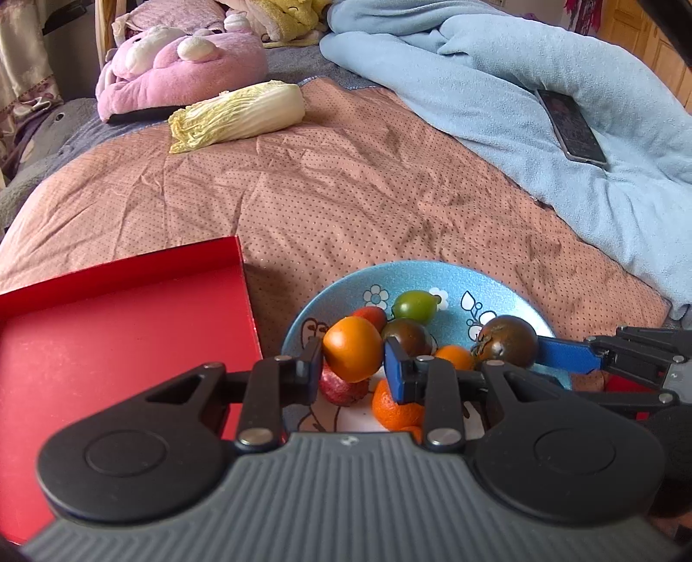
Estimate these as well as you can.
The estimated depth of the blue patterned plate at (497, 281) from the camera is 246 millimeters.
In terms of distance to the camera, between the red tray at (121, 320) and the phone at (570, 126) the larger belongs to the phone.
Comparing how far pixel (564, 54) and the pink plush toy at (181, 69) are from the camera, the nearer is pixel (564, 54).
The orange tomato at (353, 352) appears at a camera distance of 138 millimeters.
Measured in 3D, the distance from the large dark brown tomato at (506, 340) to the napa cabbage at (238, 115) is 424 millimeters.
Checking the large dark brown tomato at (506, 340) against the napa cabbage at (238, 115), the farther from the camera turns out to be the napa cabbage.
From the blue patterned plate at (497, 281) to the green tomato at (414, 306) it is 77 millimeters.
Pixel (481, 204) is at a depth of 363 millimeters.
